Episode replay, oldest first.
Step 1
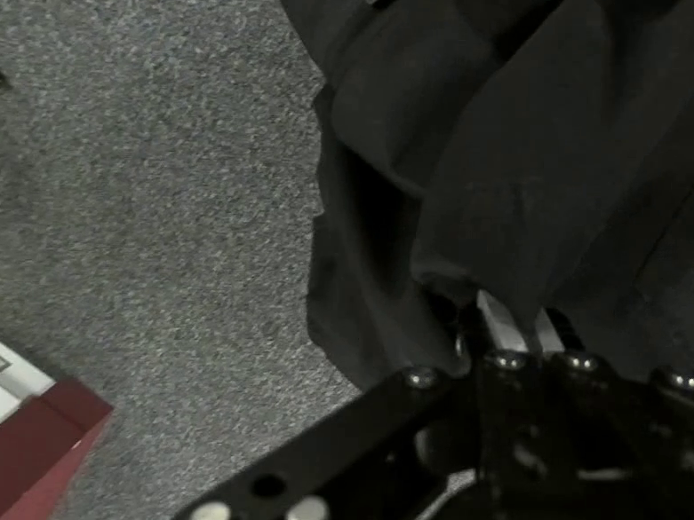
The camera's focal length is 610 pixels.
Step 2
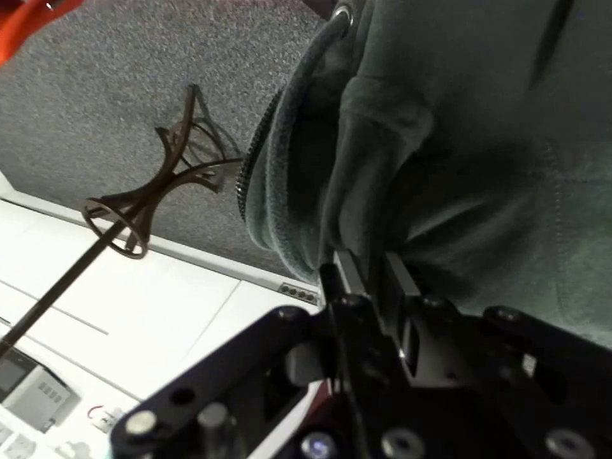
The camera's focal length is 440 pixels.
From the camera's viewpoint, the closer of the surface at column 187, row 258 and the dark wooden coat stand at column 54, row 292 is the dark wooden coat stand at column 54, row 292.
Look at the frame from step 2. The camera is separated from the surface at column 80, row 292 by 2.33 m.
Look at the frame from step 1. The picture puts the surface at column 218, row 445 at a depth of 1.72 m.
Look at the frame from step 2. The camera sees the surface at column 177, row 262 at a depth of 2.40 m.
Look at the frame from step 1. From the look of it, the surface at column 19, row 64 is 1.40 m from the camera.
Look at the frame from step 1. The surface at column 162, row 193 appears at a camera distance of 1.42 m.
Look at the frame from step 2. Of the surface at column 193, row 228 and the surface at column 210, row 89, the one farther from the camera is the surface at column 193, row 228.
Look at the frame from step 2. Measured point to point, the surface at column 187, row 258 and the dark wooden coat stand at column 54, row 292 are 1.16 m apart.
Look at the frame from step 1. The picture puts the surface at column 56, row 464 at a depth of 1.62 m.
